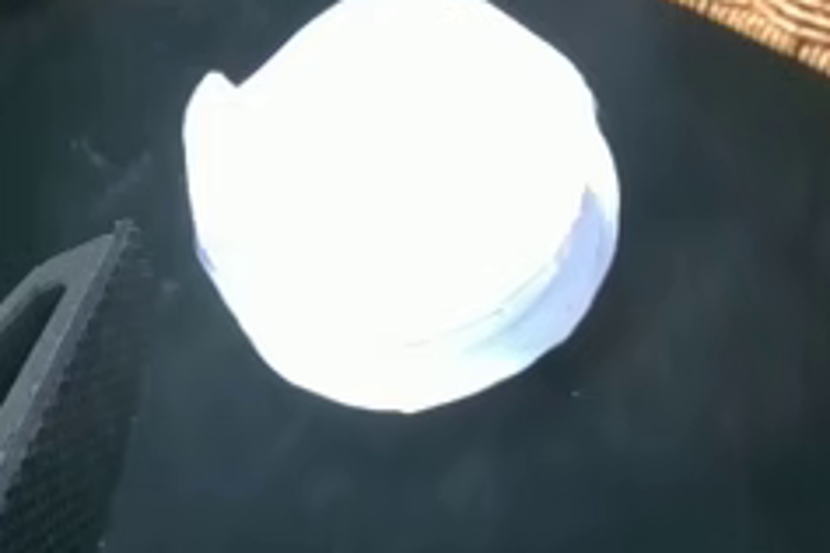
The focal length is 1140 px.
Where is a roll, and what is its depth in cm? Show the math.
Pixel: (404, 190)
Opposite edges: (226, 302), (591, 94)
Size in the image = sqrt((591 - 226)**2 + (302 - 94)**2) = 420 px
Actual size ~ 9.9 cm
Distance = focal length * actual size / size in the image = 1140 * 9.9 / 420 = 26.9 cm
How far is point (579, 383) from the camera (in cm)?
27.2
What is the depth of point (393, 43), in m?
0.281
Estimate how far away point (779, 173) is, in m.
0.284
